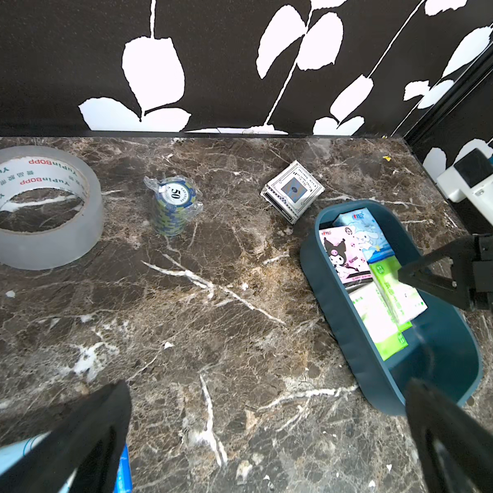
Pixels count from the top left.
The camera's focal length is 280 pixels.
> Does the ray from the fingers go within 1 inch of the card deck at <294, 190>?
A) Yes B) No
B
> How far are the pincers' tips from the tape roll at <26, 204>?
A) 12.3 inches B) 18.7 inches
A
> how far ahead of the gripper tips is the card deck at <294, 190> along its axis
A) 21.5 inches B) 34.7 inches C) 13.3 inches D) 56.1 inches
C
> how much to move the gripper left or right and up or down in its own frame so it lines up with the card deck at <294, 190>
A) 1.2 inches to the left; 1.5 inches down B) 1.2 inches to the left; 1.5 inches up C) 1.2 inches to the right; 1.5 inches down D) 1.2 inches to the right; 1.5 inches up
C
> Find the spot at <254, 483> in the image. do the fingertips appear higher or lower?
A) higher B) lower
A
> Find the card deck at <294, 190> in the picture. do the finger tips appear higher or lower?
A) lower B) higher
A
